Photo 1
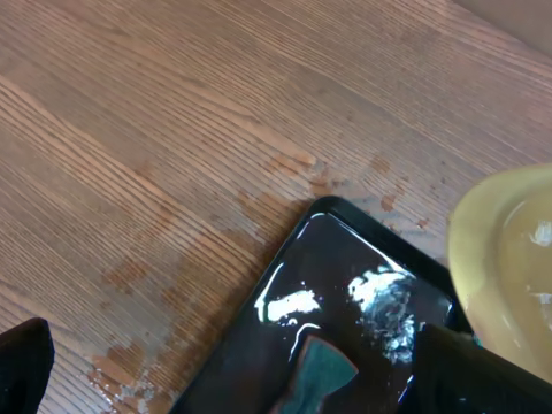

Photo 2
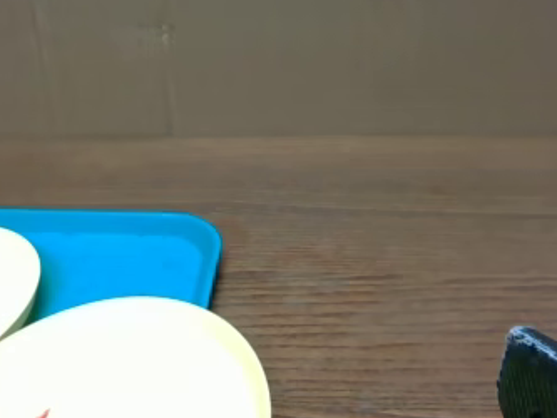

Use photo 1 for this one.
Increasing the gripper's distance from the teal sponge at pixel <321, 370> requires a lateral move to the left.
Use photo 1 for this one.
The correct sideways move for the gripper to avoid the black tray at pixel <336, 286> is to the left.
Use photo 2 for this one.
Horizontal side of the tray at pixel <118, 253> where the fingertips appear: right
